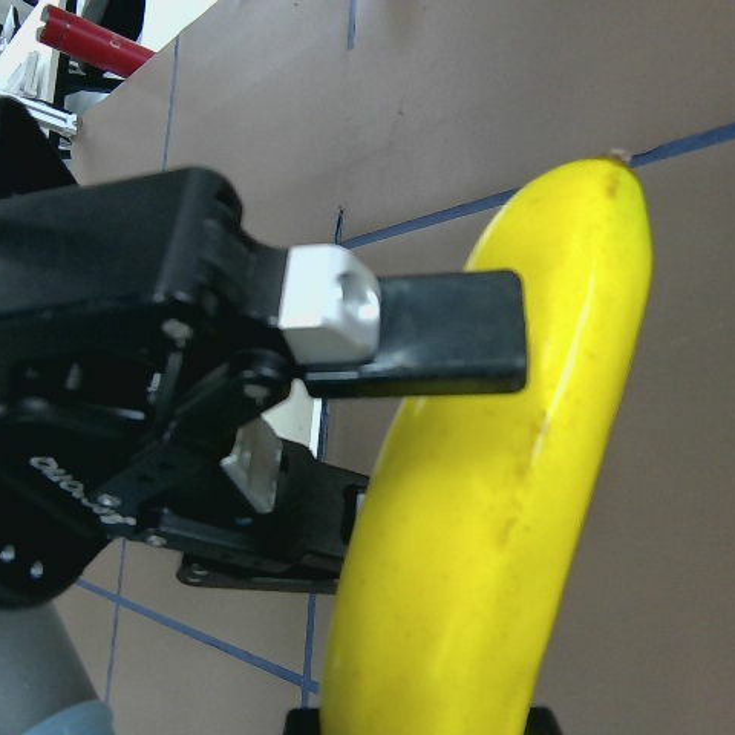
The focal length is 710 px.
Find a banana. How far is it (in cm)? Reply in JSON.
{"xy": [469, 524], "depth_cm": 12.0}
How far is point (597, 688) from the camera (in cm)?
42.4
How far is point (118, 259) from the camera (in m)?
0.121
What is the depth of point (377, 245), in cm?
63.4
